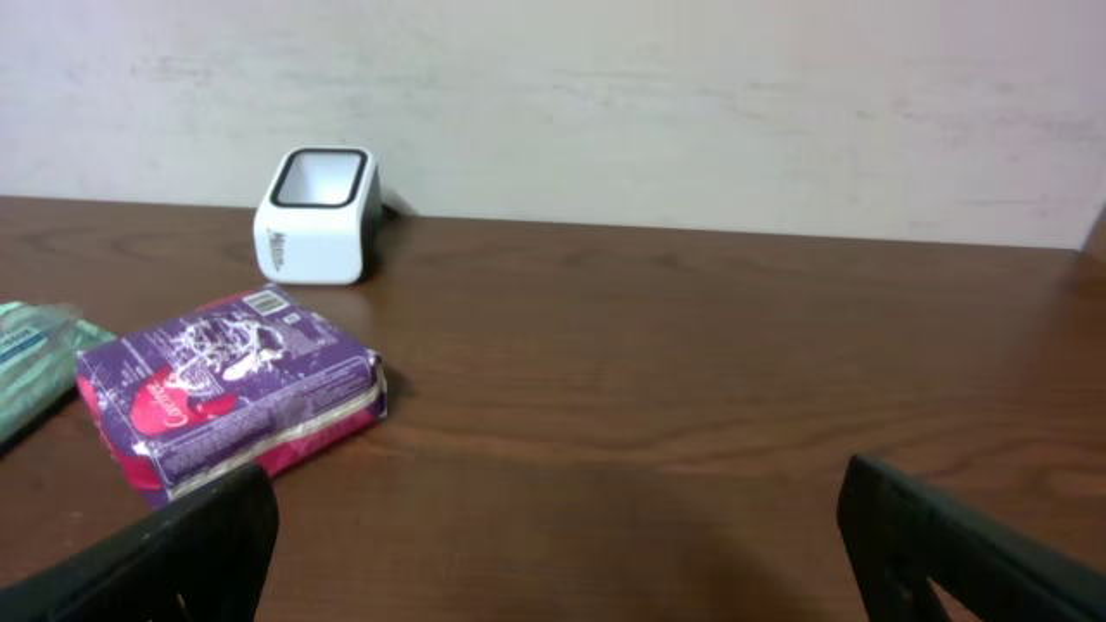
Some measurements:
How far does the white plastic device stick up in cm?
9
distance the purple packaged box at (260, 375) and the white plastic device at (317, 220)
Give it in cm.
21
